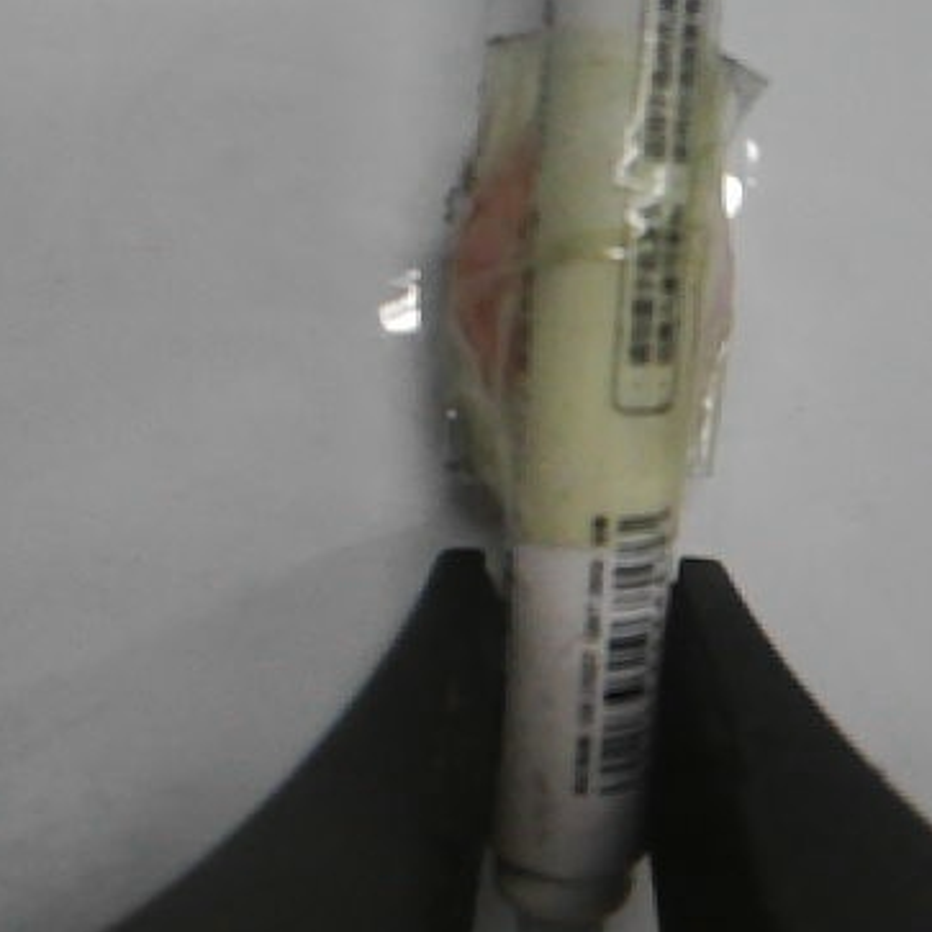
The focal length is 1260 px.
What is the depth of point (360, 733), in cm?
8.2
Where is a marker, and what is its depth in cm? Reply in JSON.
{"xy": [625, 232], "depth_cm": 10.0}
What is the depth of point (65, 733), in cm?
12.1
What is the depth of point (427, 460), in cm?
12.9
